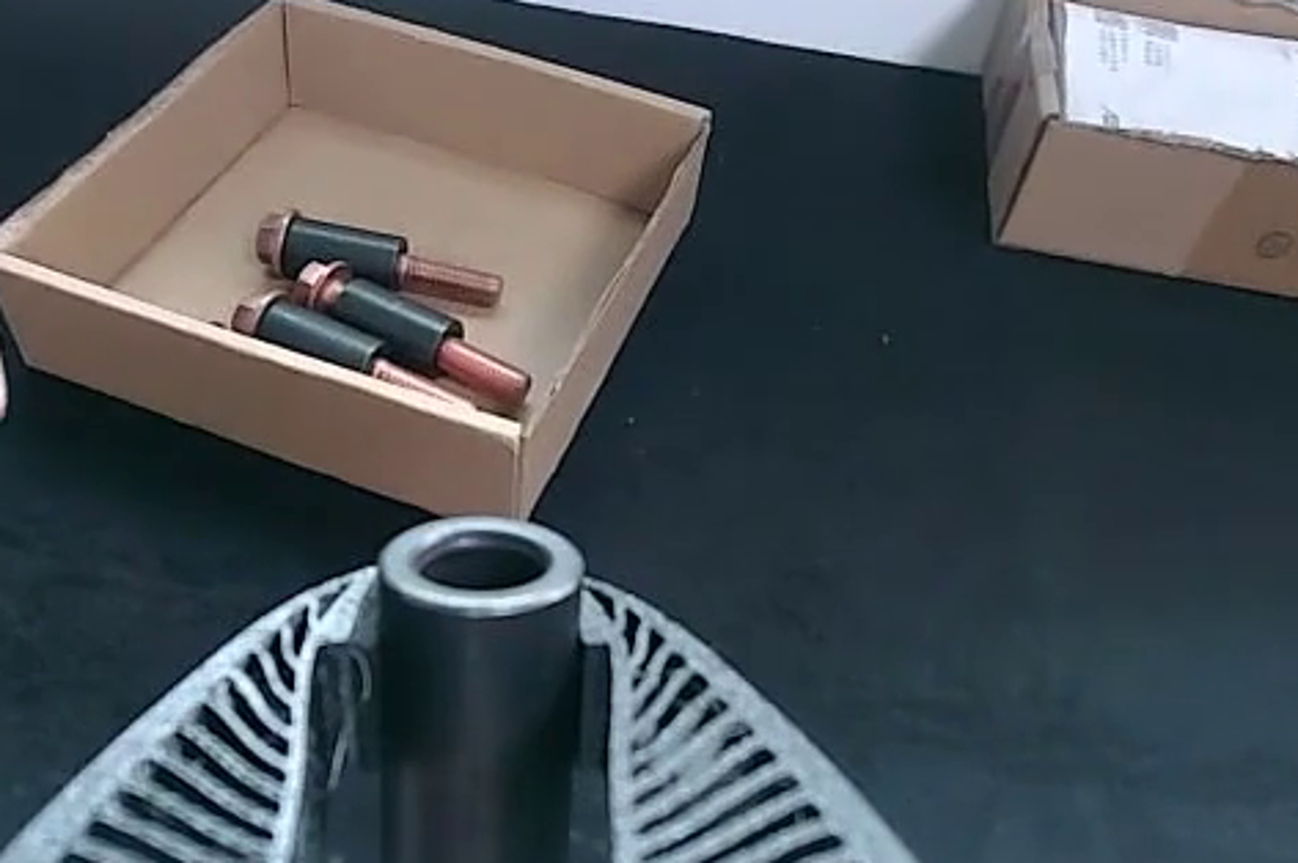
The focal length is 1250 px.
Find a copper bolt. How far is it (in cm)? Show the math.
Location: (290, 240)
Endpoints: (255, 240), (498, 275)
Size in the image = sqrt((498 - 255)^2 + (275 - 240)^2) = 246 px
Actual size: about 7.6 cm
Depth = focal length * actual size / size in the image = 1250 * 7.6 / 246 = 38.6 cm
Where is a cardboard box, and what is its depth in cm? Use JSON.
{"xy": [534, 171], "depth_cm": 42.6}
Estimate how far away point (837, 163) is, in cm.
46.1
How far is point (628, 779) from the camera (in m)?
0.10
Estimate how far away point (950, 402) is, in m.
0.38
